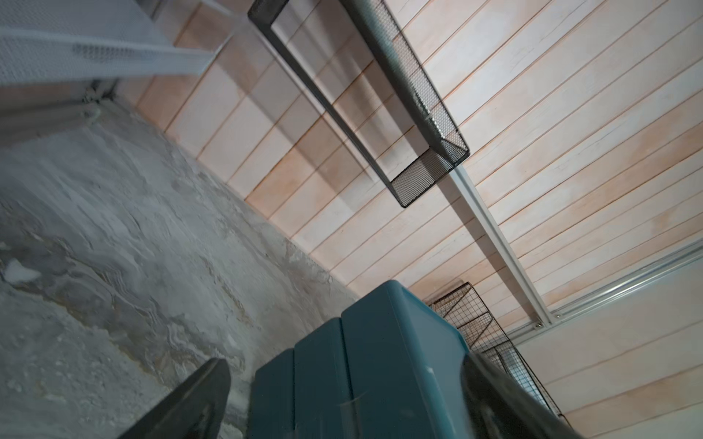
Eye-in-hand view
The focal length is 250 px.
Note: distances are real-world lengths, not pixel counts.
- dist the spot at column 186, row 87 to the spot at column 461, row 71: 50.2 cm.
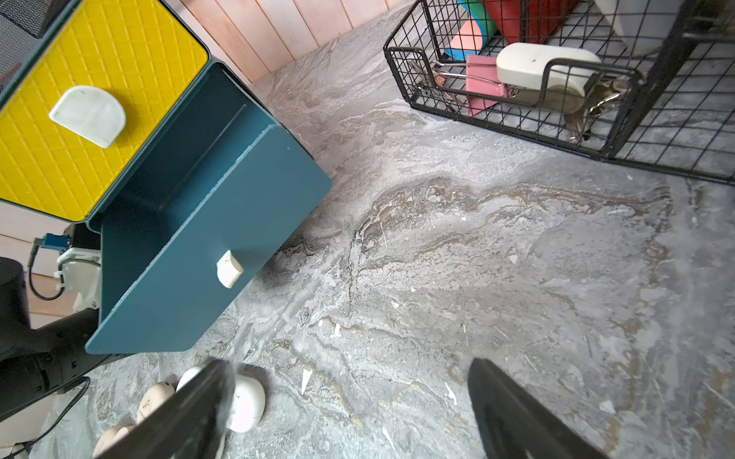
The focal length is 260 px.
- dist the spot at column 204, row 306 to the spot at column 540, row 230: 26.0 cm.
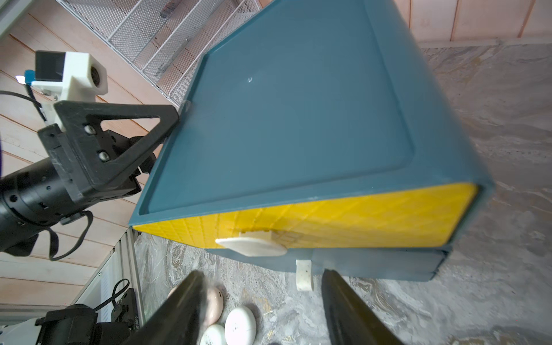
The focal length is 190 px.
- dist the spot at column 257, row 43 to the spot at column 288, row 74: 7.2 cm.
